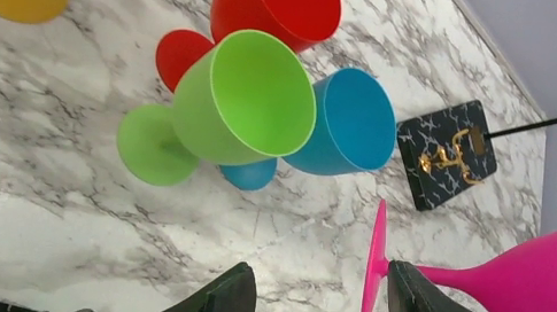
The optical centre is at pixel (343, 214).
Estimate where the green cup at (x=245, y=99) is relative to the camera in 3D, returning x, y, z in metres with axes x right, y down, z forward. Answer: -0.075, -0.089, 0.347
